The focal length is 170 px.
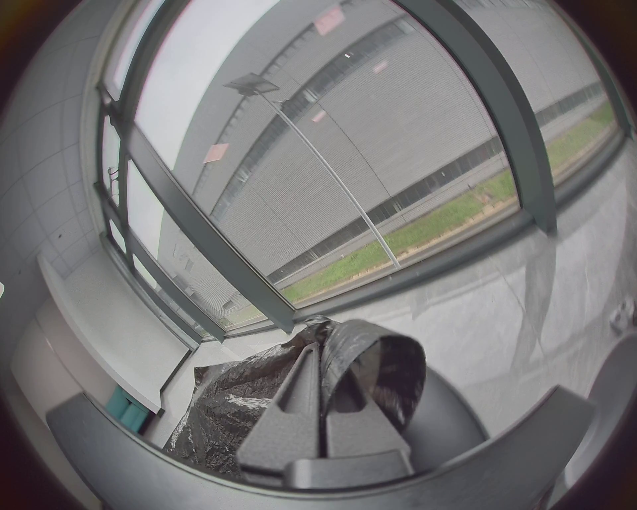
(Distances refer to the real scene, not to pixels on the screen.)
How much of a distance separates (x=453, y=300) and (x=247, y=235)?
1041mm

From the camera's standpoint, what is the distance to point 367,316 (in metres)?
0.818

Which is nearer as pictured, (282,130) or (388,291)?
(282,130)

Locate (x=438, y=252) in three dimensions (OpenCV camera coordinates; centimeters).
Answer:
(52.7, -1.3, 66.7)

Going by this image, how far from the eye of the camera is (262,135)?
0.622 metres

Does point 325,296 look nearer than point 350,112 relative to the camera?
No

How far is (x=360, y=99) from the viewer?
1.492 feet

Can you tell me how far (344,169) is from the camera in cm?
61.0

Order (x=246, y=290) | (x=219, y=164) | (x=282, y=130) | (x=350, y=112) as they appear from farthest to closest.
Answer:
(x=246, y=290)
(x=219, y=164)
(x=282, y=130)
(x=350, y=112)

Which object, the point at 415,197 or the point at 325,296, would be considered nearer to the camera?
the point at 415,197

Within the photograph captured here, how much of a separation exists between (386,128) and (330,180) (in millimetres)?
285

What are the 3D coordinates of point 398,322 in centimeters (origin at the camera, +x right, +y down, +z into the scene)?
(33.9, 28.3, 66.6)

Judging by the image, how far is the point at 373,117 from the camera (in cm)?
47.8

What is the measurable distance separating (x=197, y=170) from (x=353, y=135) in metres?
0.935

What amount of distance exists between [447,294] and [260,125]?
1039mm

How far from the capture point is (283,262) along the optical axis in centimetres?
96.2

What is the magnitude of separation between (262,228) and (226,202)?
0.844 feet

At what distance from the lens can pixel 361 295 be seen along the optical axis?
87.4cm

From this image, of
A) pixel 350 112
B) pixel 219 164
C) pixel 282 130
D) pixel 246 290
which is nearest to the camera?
pixel 350 112

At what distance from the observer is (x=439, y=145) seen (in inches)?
18.04

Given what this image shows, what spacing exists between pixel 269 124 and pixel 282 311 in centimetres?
106.2

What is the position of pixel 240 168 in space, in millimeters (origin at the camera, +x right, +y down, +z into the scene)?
(-372, -415, 724)

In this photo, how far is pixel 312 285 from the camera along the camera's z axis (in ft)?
3.261
